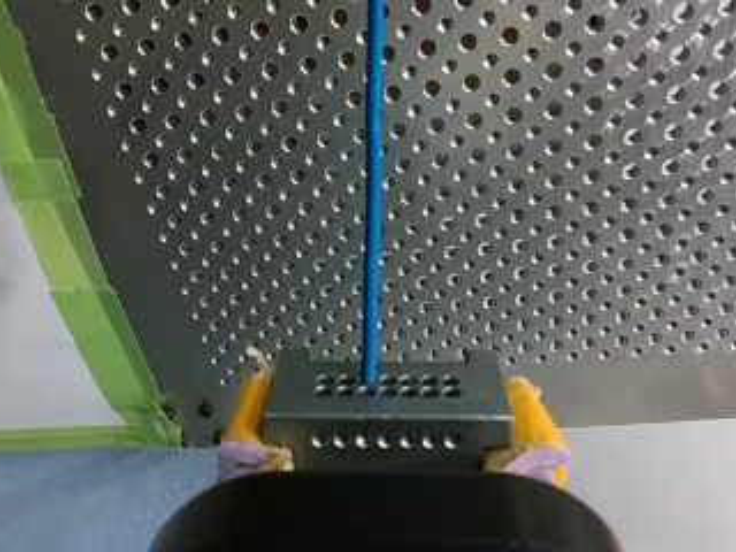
Q1. Which one is farther, camera-wise: the point at 113,95 or the green tape located at 86,286?
A1. The green tape located at 86,286.

Q2. i need the depth for the point at 81,88
A2. 14.6 inches.

Q3. What's the depth of the point at 592,320 in this frame?
A3. 17.1 inches.

Q4. Tell me how far into the scene the point at 571,378 sits, measured from the camera.
A4. 18.2 inches.

Q5. Straight-line distance, the green tape located at 86,286 to the point at 571,378?
A5. 12.8 inches.

Q6. What's the camera depth reading for the point at 638,433?
A6. 19.2 inches.

Q7. Quick one: depth of the point at 148,334?
A7. 18.5 inches.

